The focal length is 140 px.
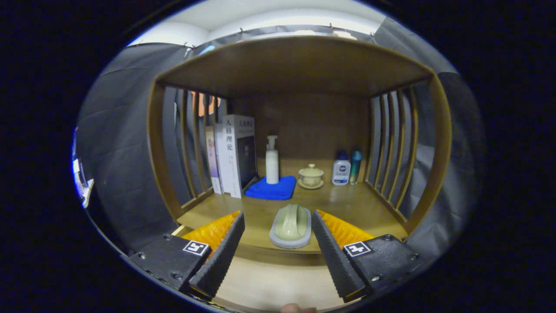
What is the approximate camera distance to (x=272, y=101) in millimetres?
464

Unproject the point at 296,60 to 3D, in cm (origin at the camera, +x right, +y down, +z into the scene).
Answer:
(2.7, -21.6, 20.1)

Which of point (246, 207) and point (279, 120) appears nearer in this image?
point (246, 207)

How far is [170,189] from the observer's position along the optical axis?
0.236 meters

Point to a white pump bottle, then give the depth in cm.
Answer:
[272, 161], 47.1 cm

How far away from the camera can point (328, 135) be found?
46.8cm

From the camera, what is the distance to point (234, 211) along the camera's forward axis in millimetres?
319

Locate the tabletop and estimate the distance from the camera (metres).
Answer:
[356,204], 0.331 metres

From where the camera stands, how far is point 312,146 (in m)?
0.487

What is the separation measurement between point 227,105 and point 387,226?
26.04 inches

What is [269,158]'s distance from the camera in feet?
1.547

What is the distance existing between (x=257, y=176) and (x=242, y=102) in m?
0.333

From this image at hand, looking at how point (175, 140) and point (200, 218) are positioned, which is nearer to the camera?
point (200, 218)

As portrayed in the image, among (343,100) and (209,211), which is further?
(343,100)

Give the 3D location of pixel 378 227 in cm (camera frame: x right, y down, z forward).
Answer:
(21.3, 17.5, 21.4)

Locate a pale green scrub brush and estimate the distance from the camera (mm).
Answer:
[290, 226], 210 mm

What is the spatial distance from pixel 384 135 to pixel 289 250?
41.3 cm

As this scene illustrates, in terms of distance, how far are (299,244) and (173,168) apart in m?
1.180

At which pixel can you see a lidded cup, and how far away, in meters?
(310,176), 0.426 meters

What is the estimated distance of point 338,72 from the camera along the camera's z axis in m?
0.238

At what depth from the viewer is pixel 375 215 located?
0.855 ft

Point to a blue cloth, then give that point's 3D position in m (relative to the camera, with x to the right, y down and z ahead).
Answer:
(271, 189), at (-0.031, 0.106, 0.410)
